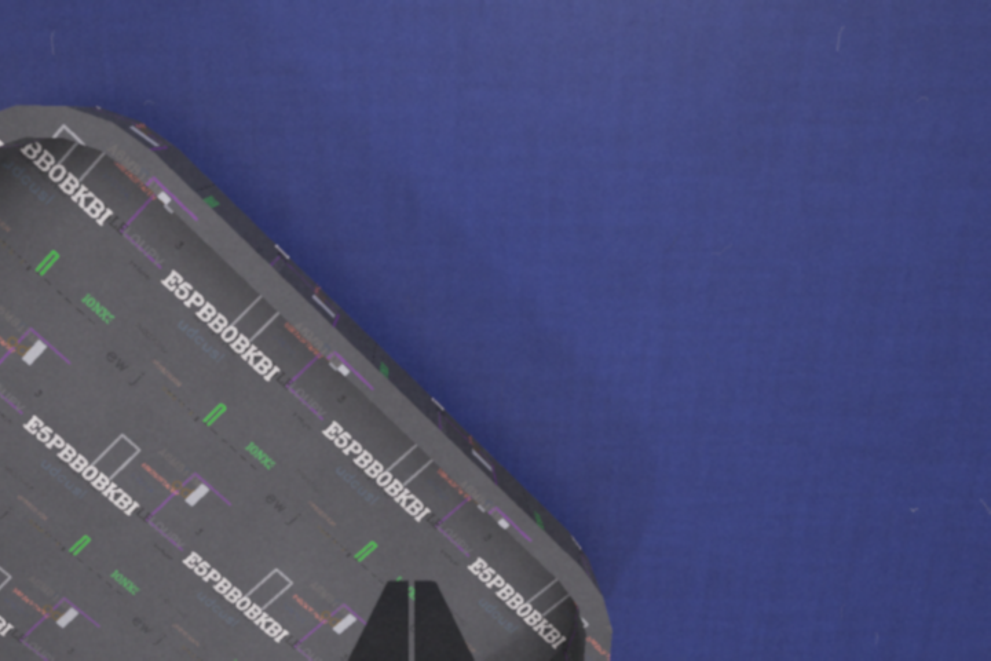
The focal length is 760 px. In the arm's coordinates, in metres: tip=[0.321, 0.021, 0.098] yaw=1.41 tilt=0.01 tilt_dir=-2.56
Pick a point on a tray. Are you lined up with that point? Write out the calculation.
Tray: at (142, 433)
Going straight down, the gripper lands at: (414, 430)
Error right in the image ≈ -0.086 m
Error up in the image ≈ -0.009 m
Image right, in the arm's axes = (cos(yaw), sin(yaw)) = (cos(1.41), sin(1.41)) = (0.160, 0.987)
Image up, in the arm's axes = (-sin(yaw), cos(yaw)) = (-0.987, 0.160)
Move = error right × image right + error up × image up = -0.086 × (0.160, 0.987) + (-0.009) × (-0.987, 0.160) = (-0.005, -0.086) m
Target = tip + move = (0.321, 0.021) + (-0.005, -0.086) = (0.316, -0.065) m
Length of the move = √((-0.005)² + (-0.086)²) = 0.086 m
Lined up (within 0.02 m)? 0.086 ≥ 0.02, so no
